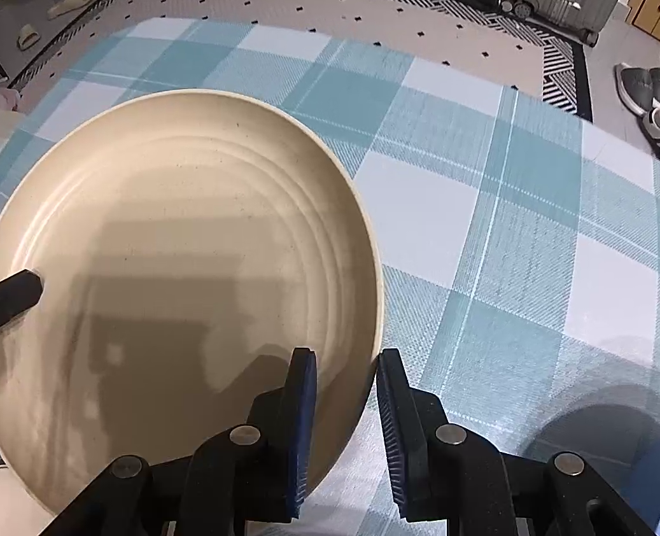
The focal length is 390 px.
Of the surface at x=514, y=42 and the surface at x=531, y=257, the camera is closer to the surface at x=531, y=257.
Of the surface at x=96, y=432 and the surface at x=652, y=119, the camera is closer to the surface at x=96, y=432.
Of the surface at x=537, y=53 and the surface at x=435, y=322, the camera is closer to the surface at x=435, y=322.
Looking through the camera, the surface at x=531, y=266 is about 9.1 in away.
From the surface at x=537, y=53 to the surface at x=514, y=42 it is 3.5 in.
